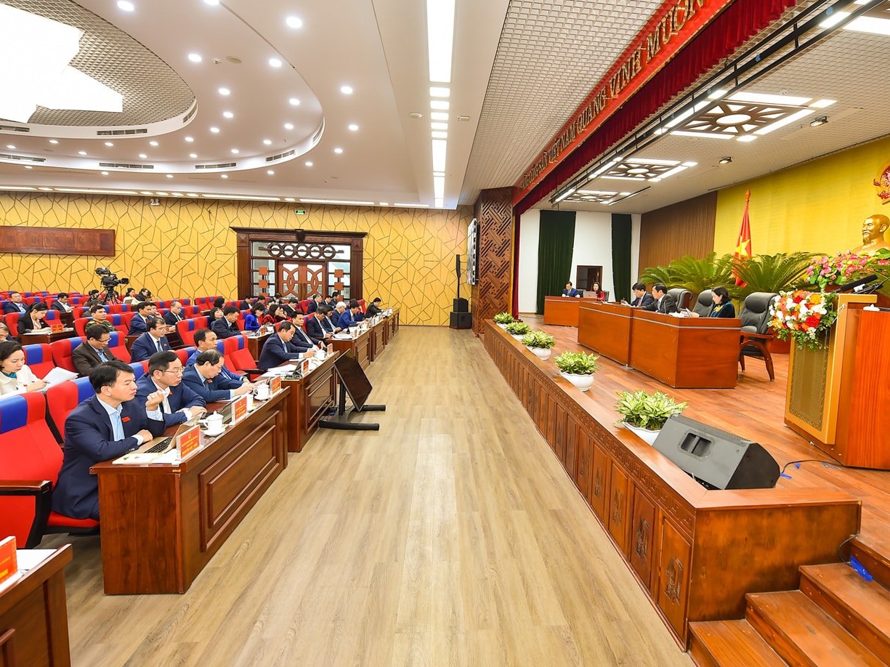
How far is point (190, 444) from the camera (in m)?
2.25
